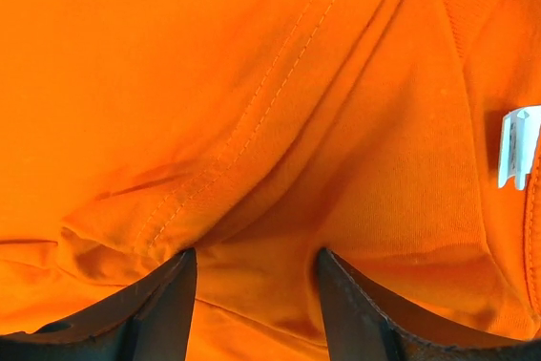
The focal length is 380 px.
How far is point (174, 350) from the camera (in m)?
0.11
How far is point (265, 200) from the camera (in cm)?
14.6
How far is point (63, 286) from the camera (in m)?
0.17
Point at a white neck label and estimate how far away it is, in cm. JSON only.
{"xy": [518, 146], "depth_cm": 13.3}
